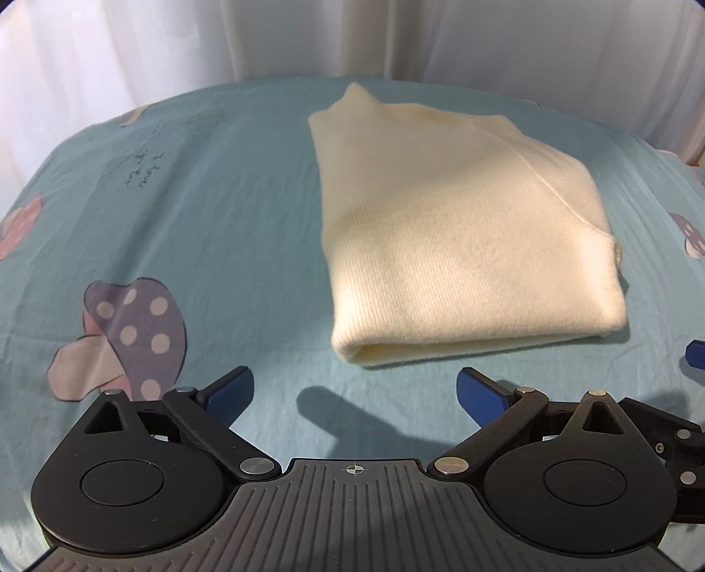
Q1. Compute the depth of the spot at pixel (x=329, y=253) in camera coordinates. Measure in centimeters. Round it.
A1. around 18 cm

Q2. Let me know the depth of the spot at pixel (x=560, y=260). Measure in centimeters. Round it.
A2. around 17 cm

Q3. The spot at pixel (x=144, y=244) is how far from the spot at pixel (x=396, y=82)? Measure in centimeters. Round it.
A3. around 38 cm

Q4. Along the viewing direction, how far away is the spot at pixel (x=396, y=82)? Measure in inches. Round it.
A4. around 15 in

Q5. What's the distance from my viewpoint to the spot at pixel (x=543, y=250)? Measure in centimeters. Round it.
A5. around 17 cm

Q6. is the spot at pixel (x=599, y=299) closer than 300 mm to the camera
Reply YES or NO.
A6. YES

